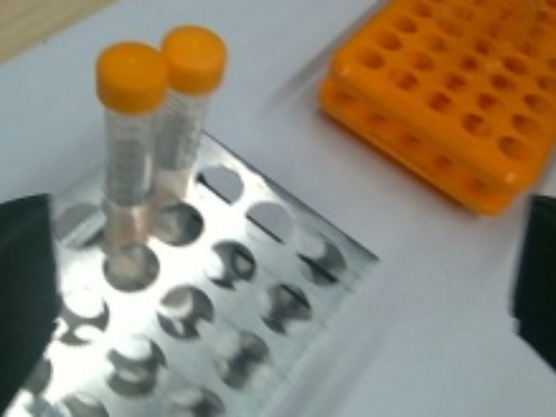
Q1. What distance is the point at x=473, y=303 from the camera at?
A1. 29.6 cm

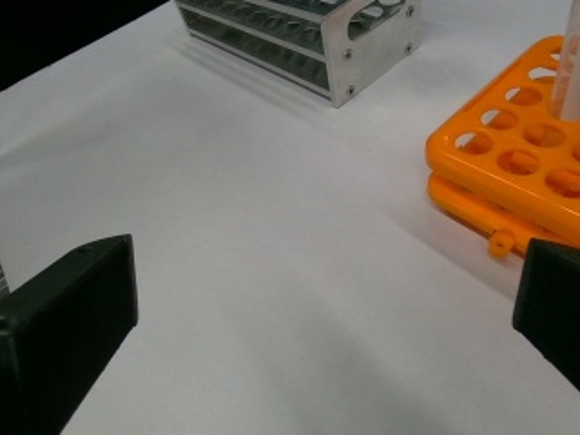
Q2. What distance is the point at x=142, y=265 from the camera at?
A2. 26.0 cm

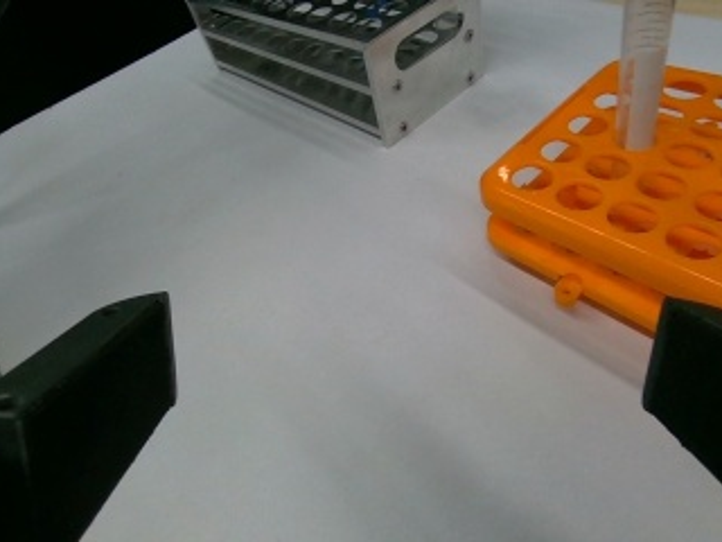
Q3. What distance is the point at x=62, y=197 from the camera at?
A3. 39.1 cm

